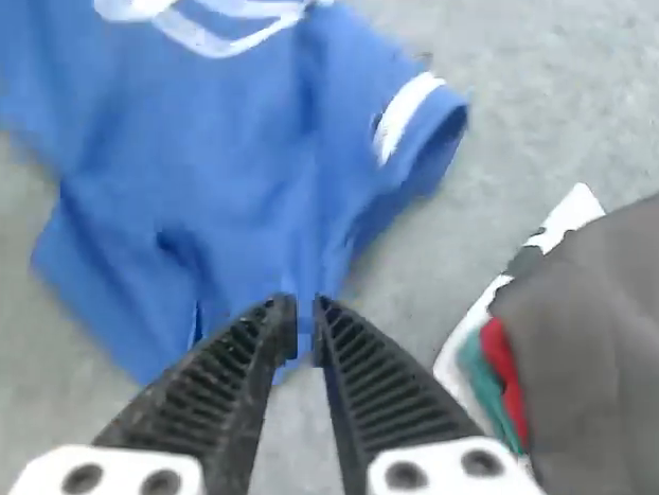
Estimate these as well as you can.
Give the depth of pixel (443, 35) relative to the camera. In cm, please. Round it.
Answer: 25
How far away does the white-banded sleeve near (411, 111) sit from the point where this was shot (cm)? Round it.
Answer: 23
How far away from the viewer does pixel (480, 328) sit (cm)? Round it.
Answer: 25
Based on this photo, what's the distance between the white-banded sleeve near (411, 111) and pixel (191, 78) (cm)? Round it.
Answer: 11
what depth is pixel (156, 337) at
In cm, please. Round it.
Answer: 24
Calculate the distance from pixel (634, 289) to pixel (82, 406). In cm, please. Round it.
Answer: 26
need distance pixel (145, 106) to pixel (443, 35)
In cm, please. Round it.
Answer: 16
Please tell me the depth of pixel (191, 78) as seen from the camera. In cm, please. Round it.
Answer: 23
